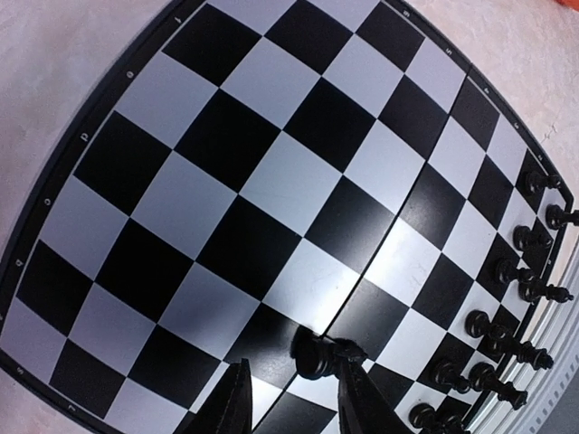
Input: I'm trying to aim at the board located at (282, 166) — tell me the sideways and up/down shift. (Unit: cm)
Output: 0.4 centimeters to the left, then 4.9 centimeters up
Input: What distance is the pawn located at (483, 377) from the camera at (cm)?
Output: 14.9 centimeters
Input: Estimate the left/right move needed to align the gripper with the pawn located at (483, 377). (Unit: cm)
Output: 11.3 centimeters to the right
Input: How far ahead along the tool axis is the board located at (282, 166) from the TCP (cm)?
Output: 6.2 centimeters
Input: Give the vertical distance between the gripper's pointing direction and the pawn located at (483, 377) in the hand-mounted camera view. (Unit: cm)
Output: 6.4 centimeters down
